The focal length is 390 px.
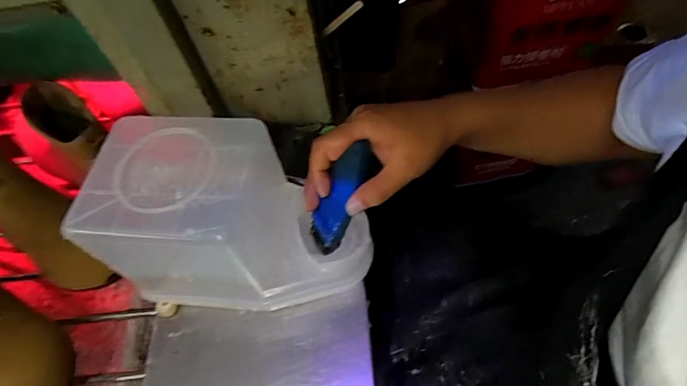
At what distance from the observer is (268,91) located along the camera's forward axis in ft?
1.664

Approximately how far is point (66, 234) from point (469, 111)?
357mm

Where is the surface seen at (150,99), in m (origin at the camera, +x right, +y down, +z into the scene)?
(-0.237, -0.115, 0.484)

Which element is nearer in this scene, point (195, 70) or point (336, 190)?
point (336, 190)

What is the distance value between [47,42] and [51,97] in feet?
0.294

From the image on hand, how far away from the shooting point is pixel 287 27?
43.5 cm

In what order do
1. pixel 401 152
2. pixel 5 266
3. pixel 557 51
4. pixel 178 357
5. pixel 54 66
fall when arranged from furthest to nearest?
pixel 557 51 > pixel 5 266 > pixel 54 66 > pixel 178 357 > pixel 401 152

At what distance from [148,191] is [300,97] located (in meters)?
0.248

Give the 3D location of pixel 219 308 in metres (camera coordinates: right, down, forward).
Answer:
(-0.137, 0.128, 0.438)

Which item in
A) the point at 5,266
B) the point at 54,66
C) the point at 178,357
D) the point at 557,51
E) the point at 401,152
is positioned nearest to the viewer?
the point at 401,152

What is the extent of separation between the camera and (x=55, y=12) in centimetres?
40.3

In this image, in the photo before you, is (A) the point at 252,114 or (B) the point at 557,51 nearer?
(A) the point at 252,114

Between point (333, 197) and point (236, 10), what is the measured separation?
0.747 ft

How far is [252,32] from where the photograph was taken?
439 mm

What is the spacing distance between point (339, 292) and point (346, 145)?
182mm

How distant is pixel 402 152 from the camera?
32.8cm

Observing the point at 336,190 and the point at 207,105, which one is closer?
the point at 336,190

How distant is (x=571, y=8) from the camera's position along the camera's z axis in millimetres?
655

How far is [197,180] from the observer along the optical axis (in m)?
0.330

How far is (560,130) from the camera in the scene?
0.386 meters

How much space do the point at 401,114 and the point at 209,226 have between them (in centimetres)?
18.2

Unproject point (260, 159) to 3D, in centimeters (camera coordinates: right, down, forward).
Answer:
(-7.7, -3.1, 36.3)

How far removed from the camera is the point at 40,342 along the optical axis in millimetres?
434
